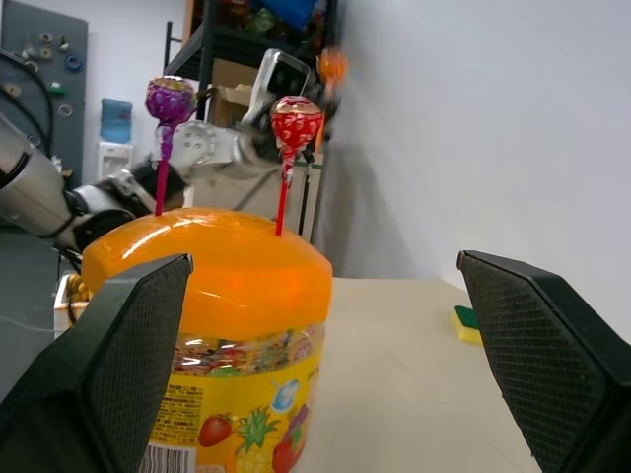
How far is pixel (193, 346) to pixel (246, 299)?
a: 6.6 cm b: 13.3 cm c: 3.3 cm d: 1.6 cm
c
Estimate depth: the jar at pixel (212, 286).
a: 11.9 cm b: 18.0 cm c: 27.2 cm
b
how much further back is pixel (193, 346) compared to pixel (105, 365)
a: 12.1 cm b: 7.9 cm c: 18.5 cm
a
